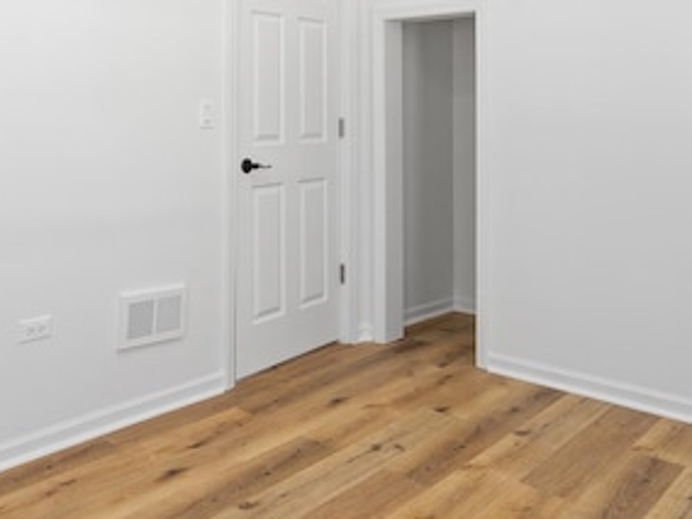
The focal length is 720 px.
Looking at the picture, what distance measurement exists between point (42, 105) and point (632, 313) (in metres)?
2.71

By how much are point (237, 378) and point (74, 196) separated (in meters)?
1.29

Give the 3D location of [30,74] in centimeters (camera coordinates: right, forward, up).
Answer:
(-122, 268, 72)

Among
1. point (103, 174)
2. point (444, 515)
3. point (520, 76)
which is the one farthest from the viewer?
point (520, 76)

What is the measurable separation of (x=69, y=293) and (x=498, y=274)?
6.89ft

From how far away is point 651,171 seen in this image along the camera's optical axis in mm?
3261

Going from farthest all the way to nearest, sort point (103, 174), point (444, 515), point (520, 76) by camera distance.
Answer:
point (520, 76)
point (103, 174)
point (444, 515)

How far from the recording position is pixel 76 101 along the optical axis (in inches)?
111

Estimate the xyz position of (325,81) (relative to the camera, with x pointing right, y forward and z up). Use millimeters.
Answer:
(-120, 3942, 1003)

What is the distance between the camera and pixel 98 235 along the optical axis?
2985 millimetres

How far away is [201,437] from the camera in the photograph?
309cm

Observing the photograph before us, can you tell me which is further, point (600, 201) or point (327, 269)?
point (327, 269)

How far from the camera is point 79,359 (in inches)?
118

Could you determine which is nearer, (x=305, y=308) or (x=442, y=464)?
(x=442, y=464)

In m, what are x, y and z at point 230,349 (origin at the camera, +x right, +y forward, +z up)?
(-0.57, 3.59, -0.42)

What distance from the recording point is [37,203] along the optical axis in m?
2.77

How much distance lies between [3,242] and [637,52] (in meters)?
2.79

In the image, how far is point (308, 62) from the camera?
12.6 feet

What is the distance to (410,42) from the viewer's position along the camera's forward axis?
4.28m

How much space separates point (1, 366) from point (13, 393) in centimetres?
12

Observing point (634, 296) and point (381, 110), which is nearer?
point (634, 296)

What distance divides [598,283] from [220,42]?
2124 millimetres

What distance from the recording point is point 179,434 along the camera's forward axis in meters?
3.11
